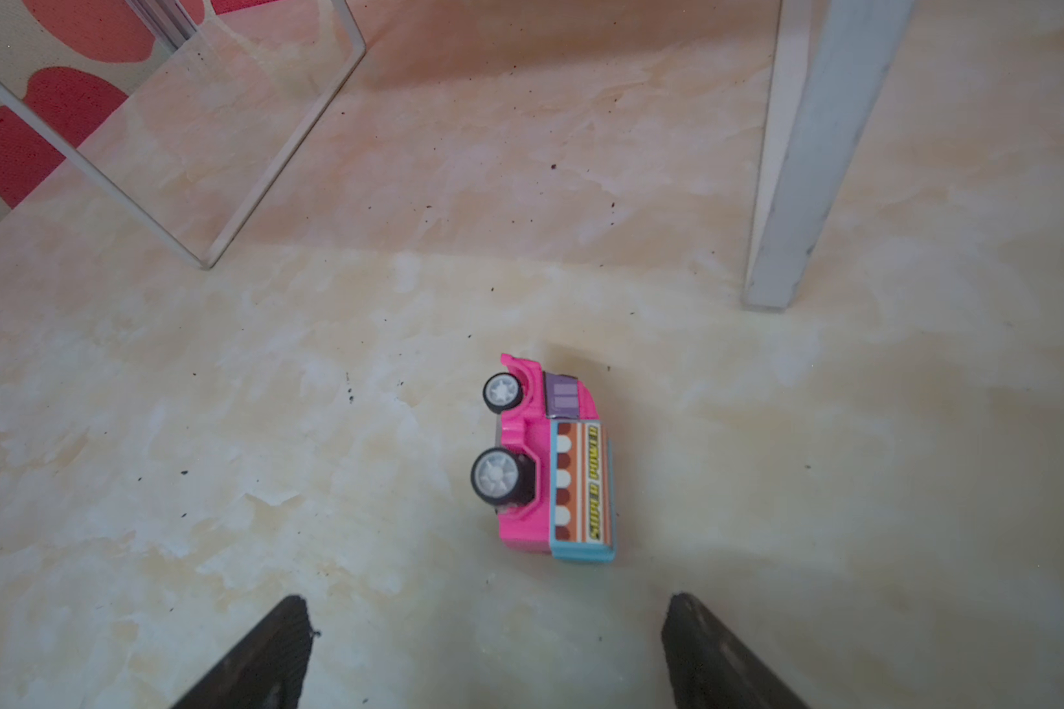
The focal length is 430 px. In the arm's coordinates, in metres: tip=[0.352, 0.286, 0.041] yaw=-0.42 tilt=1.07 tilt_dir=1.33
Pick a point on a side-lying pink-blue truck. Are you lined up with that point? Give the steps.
Side-lying pink-blue truck: pixel (552, 463)
Where the gripper would land if it went straight down: (517, 633)
Offset right in the image ≈ 0.018 m
Offset up in the image ≈ 0.032 m
Image right, in the arm's axes = (cos(yaw), sin(yaw)) = (cos(-0.42), sin(-0.42)) = (0.913, -0.408)
Image up, in the arm's axes = (-sin(yaw), cos(yaw)) = (0.408, 0.913)
Move = offset right × image right + offset up × image up = 0.018 × (0.913, -0.408) + 0.032 × (0.408, 0.913) = (0.029, 0.022) m
Target = tip + move = (0.352, 0.286) + (0.029, 0.022) = (0.381, 0.308) m
Distance to move = √(0.029² + 0.022²) = 0.036 m
Lined up (within 0.02 m)? 0.036 ≥ 0.02, so no
